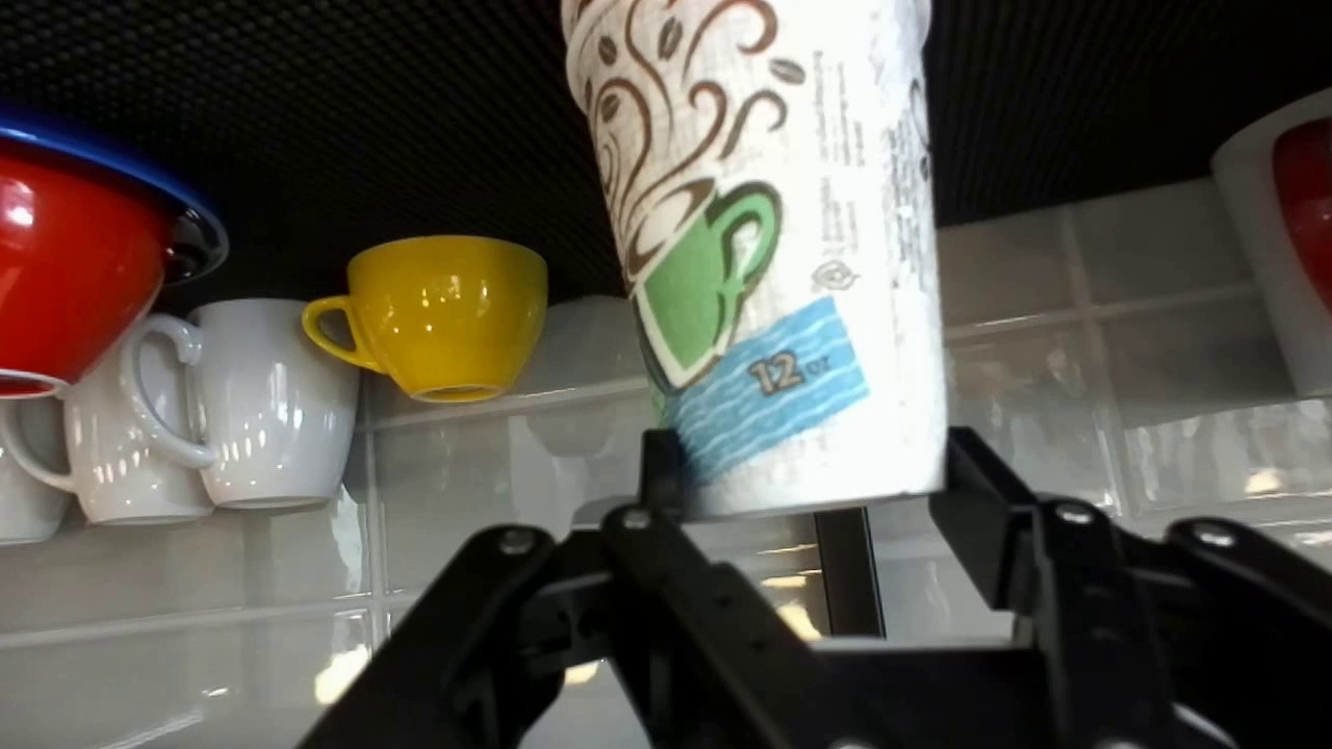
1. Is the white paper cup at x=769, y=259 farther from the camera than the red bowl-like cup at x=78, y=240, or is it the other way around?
the red bowl-like cup
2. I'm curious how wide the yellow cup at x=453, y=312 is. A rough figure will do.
75 millimetres
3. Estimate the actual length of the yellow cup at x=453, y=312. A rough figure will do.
115 millimetres
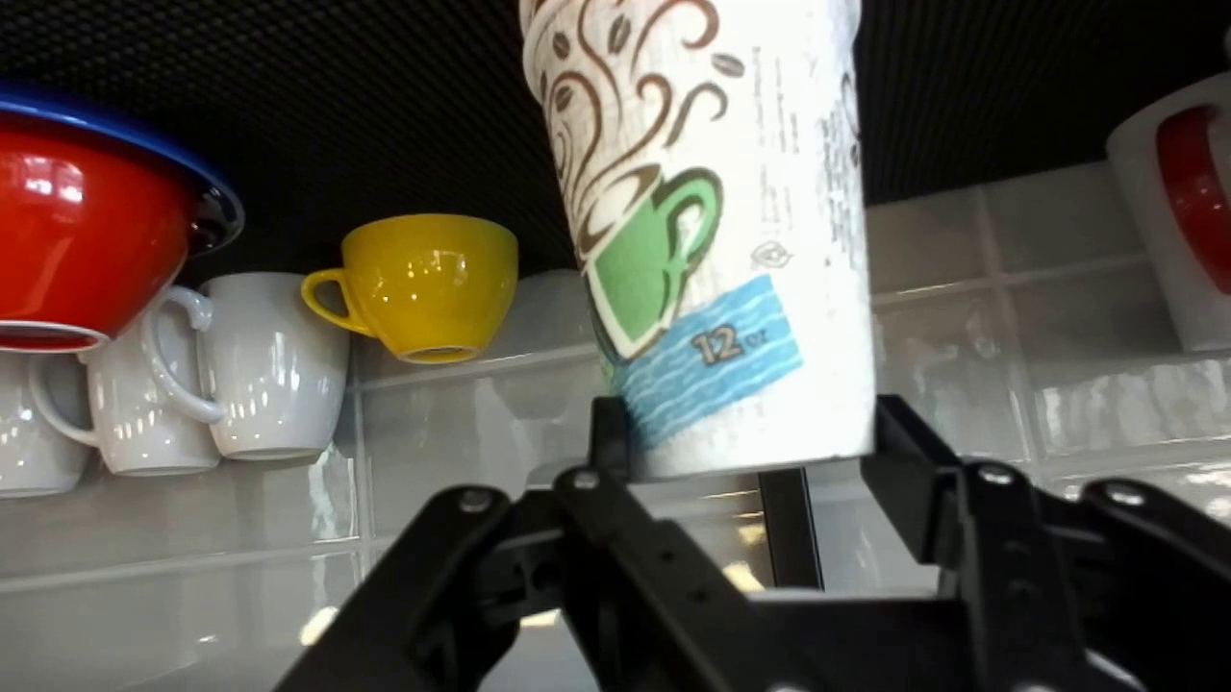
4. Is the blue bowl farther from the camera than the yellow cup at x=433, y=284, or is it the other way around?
the yellow cup
